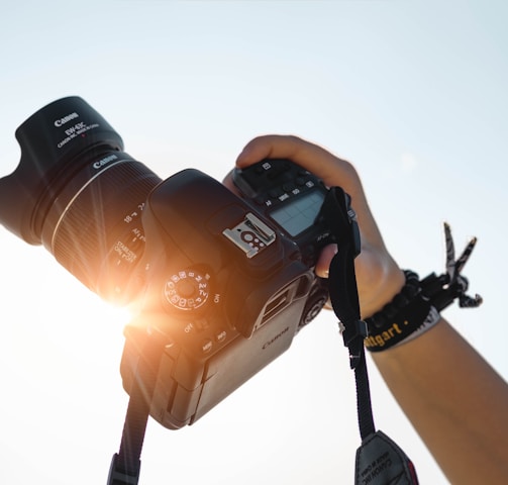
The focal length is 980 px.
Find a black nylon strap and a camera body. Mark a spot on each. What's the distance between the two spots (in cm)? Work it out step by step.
Black nylon strap: at (354, 330), depth ≈ 44.2 cm
Camera body: at (214, 295), depth ≈ 44.2 cm
Gap across the image ≈ 6.5 cm
Depth gap = 44.2 - 44.2 = 0.0 cm
Distance = √(gap across the image² + depth gap²) = √(6.5² + 0.0²) = 6.5 cm
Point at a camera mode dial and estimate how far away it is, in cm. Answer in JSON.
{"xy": [187, 289], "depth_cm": 43.2}
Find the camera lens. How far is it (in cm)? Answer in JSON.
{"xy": [100, 222], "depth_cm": 52.6}
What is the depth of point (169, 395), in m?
0.453
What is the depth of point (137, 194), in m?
0.529
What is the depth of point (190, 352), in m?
0.435
